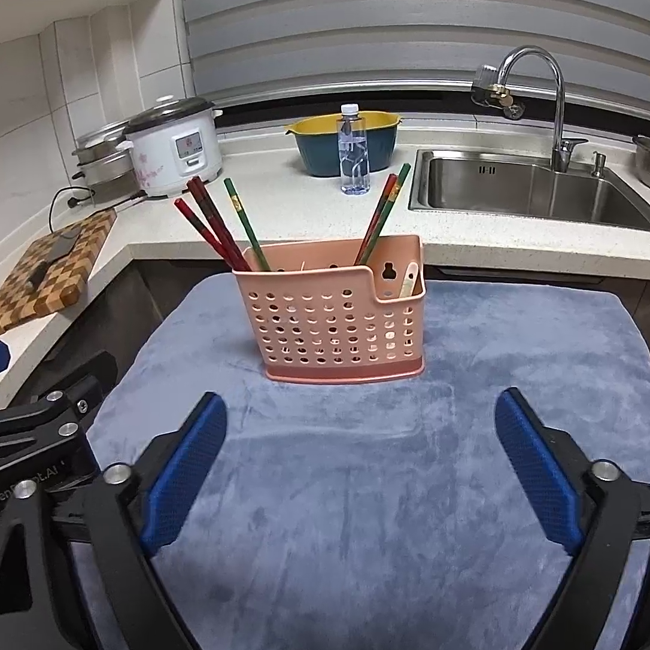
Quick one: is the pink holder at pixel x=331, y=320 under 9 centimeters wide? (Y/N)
N.
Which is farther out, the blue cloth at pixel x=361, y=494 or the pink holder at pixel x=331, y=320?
The pink holder.
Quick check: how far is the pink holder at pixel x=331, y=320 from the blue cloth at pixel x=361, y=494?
16.9 centimeters.
